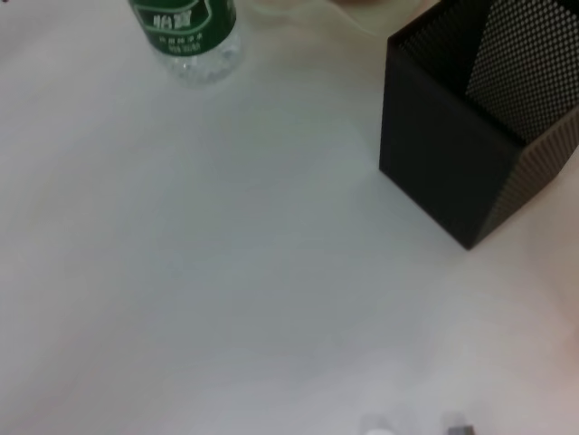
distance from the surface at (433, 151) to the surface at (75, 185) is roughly 8.7 in
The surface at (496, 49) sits 10.9 in from the camera.
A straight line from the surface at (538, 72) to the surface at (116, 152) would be 9.8 in long.
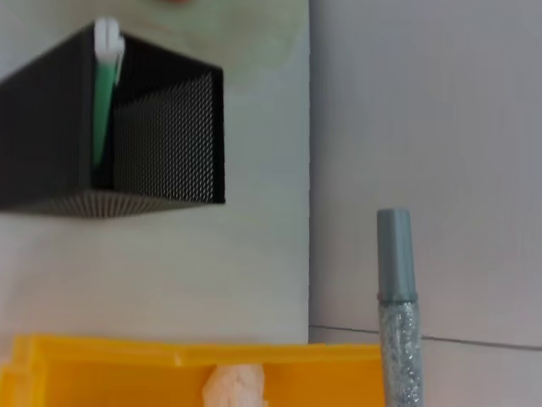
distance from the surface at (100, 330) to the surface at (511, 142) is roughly 12.4 in
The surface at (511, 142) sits 15.1 in from the camera.
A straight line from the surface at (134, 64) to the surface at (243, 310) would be 8.7 in long.
